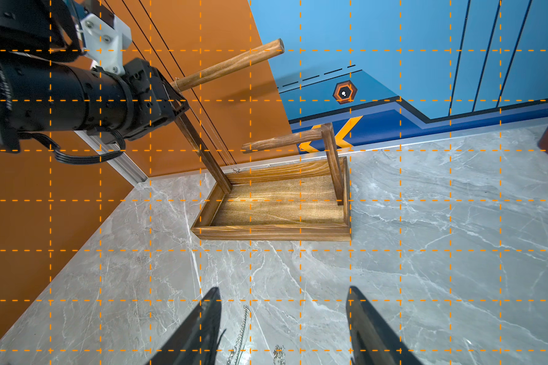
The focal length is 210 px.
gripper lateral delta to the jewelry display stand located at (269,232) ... left by 2.7 cm
